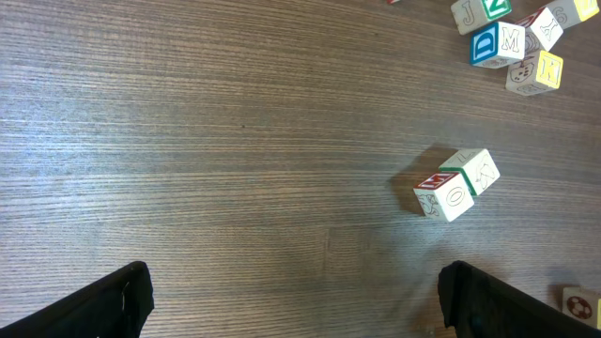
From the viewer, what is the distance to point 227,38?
226mm

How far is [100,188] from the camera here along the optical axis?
20.3 centimetres

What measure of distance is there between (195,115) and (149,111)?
31 mm

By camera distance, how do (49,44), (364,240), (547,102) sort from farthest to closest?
(547,102)
(364,240)
(49,44)

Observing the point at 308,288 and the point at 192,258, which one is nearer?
the point at 192,258

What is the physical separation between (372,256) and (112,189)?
0.671ft

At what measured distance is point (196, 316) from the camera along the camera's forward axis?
0.720ft

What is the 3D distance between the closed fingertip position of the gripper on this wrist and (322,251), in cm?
15.5

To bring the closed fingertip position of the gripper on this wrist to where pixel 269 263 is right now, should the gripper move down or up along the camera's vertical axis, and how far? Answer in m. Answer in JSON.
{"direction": "down", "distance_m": 0.038}

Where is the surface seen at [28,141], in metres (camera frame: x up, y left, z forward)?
(0.018, 0.174, 0.192)

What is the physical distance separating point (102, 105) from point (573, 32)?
17.96 inches

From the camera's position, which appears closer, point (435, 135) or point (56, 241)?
point (56, 241)

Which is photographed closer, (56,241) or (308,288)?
(56,241)

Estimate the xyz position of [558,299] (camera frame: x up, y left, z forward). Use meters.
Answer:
(-0.137, -0.272, 0.320)

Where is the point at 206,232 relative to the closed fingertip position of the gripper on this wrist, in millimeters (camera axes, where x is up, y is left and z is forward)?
(-12, 69, 126)

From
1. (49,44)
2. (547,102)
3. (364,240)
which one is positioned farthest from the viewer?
(547,102)

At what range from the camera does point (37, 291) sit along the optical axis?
193mm

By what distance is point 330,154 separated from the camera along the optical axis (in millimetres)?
248

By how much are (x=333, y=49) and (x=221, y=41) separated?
0.089 metres

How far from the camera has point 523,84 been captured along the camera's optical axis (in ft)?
0.934

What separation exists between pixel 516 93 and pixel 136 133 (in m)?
0.348

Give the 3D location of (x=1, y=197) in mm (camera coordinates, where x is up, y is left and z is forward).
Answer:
(-17, 187, 188)

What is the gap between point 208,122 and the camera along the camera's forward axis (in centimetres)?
22.2

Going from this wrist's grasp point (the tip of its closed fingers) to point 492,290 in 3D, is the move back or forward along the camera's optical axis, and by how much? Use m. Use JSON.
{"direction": "back", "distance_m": 0.021}

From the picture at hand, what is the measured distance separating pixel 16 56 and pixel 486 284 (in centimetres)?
27.3

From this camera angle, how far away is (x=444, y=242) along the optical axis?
10.98 inches

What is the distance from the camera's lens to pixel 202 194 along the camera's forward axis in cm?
22.1
